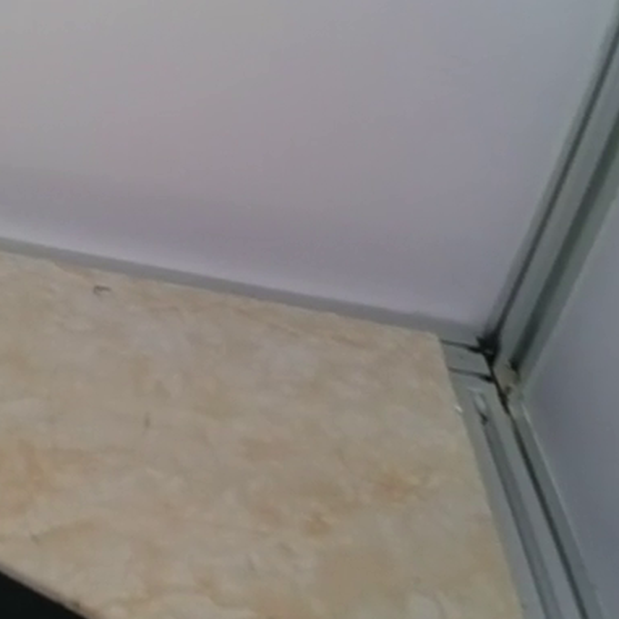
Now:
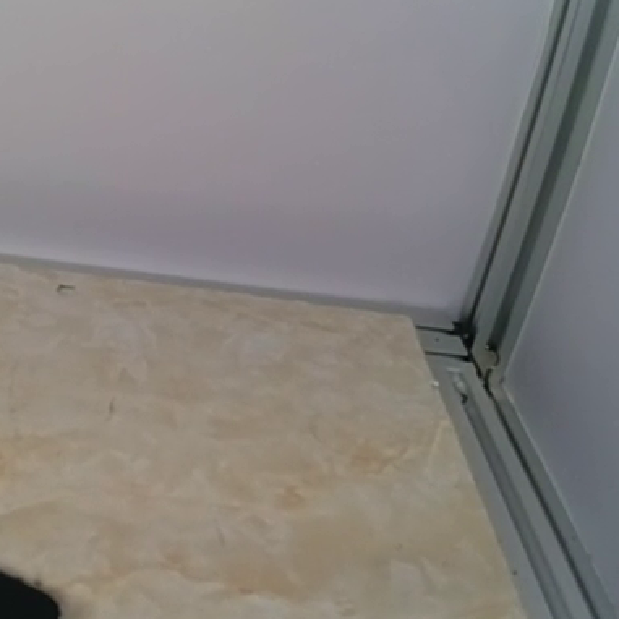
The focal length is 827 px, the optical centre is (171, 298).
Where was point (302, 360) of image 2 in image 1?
[331, 378]
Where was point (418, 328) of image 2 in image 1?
[443, 344]
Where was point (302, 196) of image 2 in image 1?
[339, 207]
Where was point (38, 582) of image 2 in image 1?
[76, 604]
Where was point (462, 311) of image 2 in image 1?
[487, 327]
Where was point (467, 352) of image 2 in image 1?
[489, 370]
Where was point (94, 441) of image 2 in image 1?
[130, 457]
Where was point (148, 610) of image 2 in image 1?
out of view
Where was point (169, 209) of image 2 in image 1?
[207, 212]
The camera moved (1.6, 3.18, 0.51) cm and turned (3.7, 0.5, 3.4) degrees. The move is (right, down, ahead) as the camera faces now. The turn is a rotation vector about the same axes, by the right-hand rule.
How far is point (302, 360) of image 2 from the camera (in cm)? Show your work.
Same point in image 1: (331, 378)
Lens distortion: small
With the camera's turn undone = (331, 378) rotated by (-3.7, -0.5, -3.4) degrees = (331, 423)
Parallax in y = 423 - 360 = 63 px
Pixels from centre = 423 - 298 = 125 px
Depth = (focal length * move down - pixels from centre * move ahead) / parallax = (827 * 3.18 - 125 * 0.51) / 63 = (2629.86 - 63.75) / 63 = 2566.11 / 63 = 40.7 cm
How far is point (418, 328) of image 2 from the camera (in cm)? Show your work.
Same point in image 1: (443, 344)
Lens distortion: too large to triangulate
Depth by eye ~ 50.2 cm
